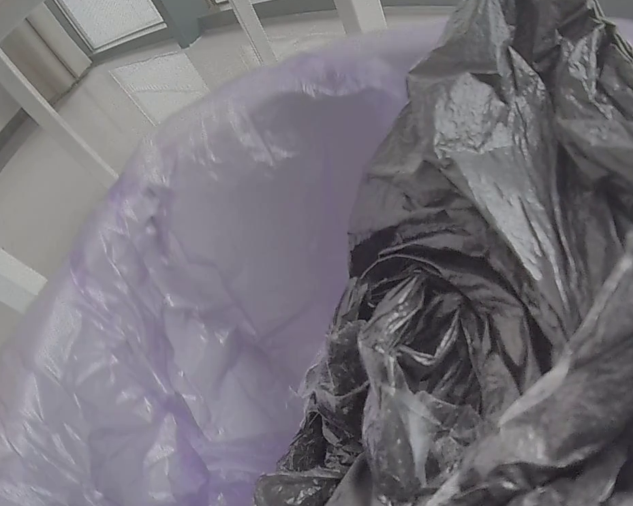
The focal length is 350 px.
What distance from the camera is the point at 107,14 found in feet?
4.815

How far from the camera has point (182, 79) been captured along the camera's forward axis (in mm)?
893

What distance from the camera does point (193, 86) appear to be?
83.0 cm

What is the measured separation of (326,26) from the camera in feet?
2.388

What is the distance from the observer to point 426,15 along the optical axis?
0.599 metres

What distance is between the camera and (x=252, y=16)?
0.506 meters

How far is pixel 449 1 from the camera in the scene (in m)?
0.578

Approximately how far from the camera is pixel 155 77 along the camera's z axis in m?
1.040

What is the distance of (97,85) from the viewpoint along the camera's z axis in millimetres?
1410
